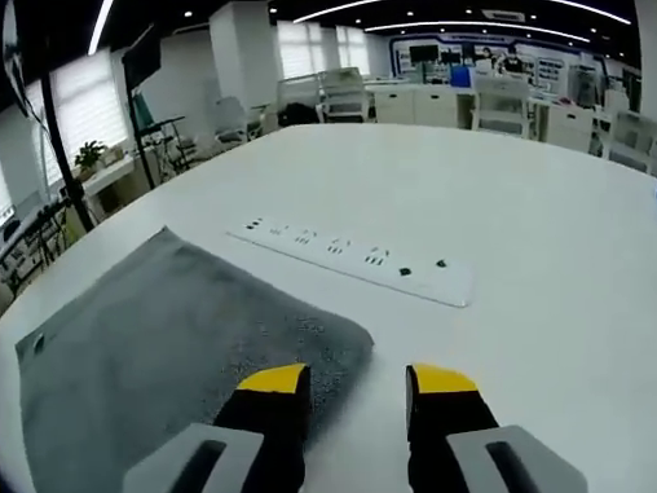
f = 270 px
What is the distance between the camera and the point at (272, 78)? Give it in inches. 153.1in
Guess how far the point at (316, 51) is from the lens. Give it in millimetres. 4903mm
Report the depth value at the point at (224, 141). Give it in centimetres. 286.3cm
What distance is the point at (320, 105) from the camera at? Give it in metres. 2.260m
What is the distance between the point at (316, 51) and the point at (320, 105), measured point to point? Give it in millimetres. 4002mm
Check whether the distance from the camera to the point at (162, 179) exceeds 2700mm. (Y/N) N
